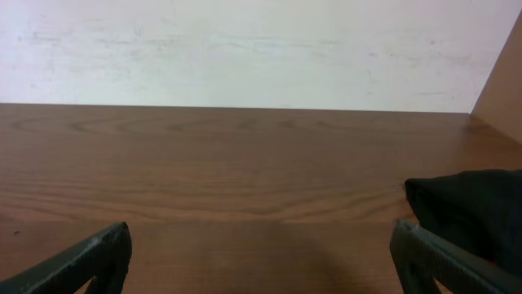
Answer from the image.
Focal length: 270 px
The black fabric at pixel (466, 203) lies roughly 28.9 centimeters from the fingertips.
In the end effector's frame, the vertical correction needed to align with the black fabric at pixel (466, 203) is 10.0 centimeters down.
